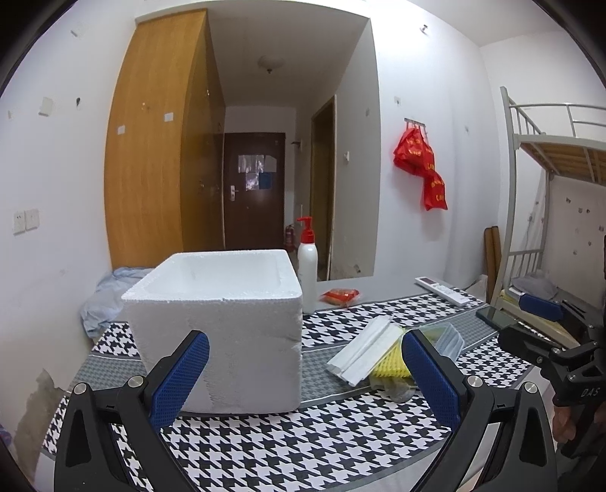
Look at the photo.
What's the camera depth reading for the point at column 337, row 135? Measure in m.

1.98

how far between the point at column 222, row 87 and the point at column 128, row 141
Measure in m.

2.18

If you stretched a string from the point at column 455, row 234 straight to the point at column 396, row 114, how long would it be? Measure in m.

1.10

From the camera, how far is the point at column 222, row 87? Measure in m.

2.41

